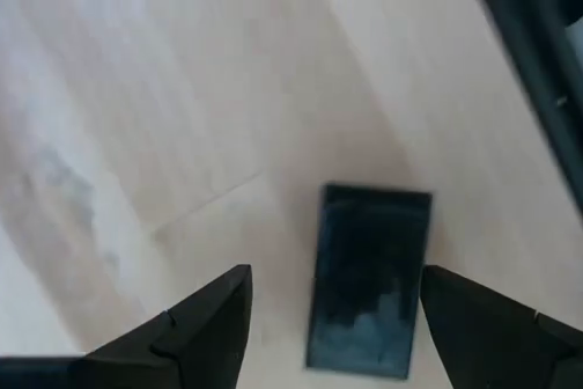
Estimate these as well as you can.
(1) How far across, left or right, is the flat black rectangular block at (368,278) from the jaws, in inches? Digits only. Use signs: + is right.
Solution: 0.4
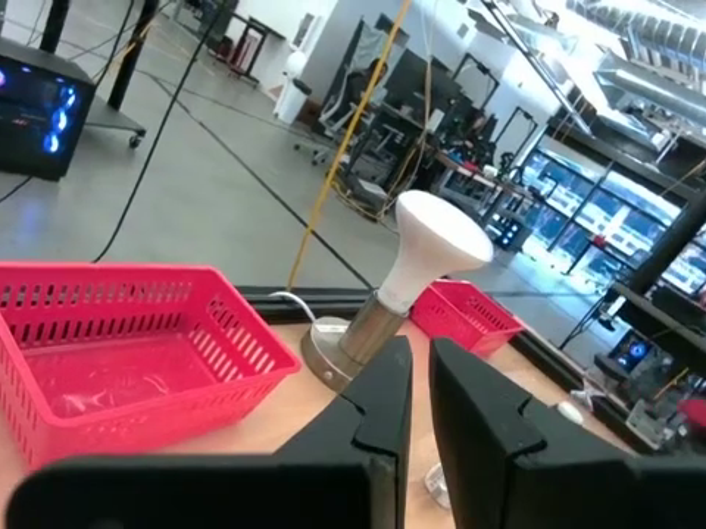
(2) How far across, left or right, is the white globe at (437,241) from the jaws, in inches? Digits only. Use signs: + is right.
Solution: 1.4
